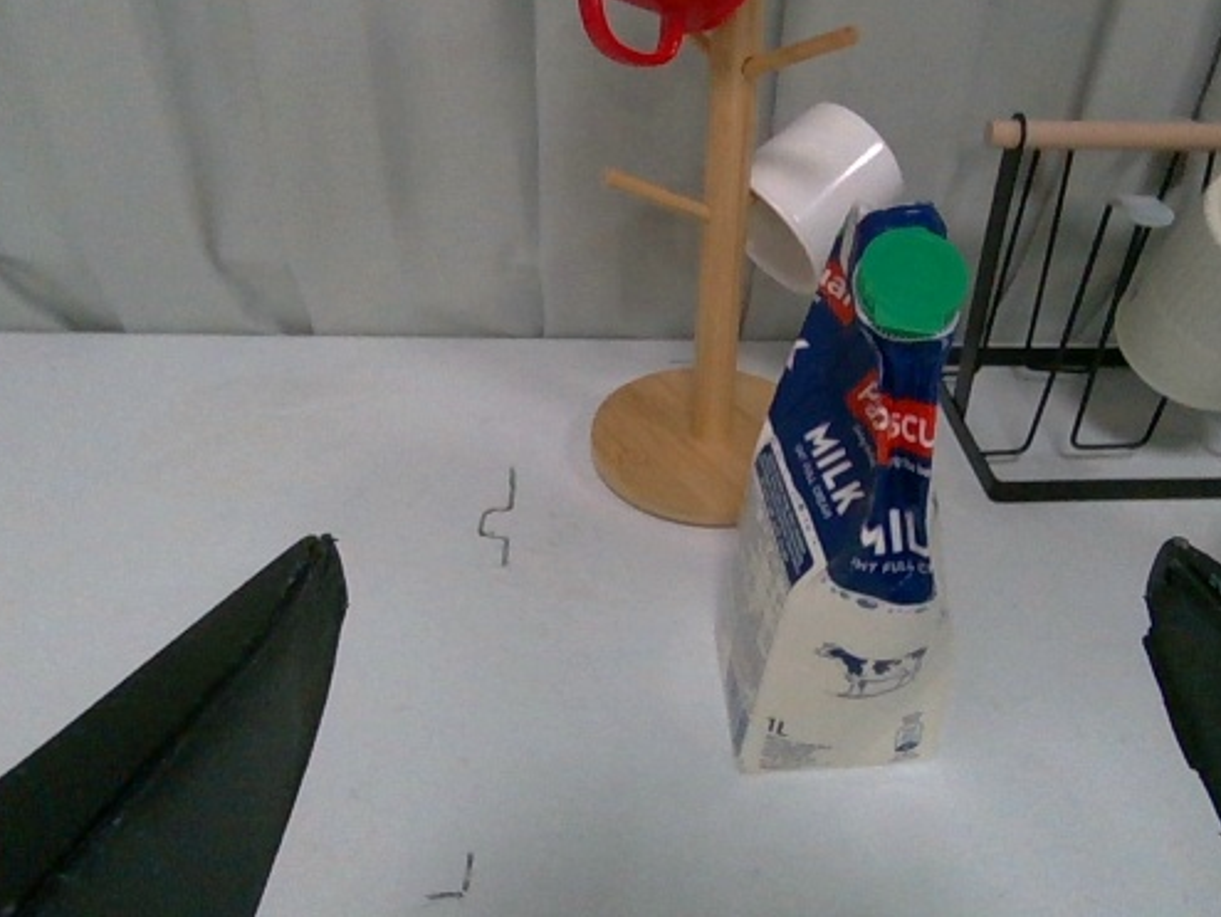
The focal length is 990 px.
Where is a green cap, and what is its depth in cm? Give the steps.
Pixel: (910, 268)
Opposite edges: (856, 281), (967, 281)
Apparent size = 967 - 856 = 111 px
True size ~ 3.1 cm
Depth = focal length * true size / apparent size = 990 * 3.1 / 111 = 27.6 cm
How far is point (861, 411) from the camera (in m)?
0.31
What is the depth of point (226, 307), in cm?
60.8
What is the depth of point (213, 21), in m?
0.50
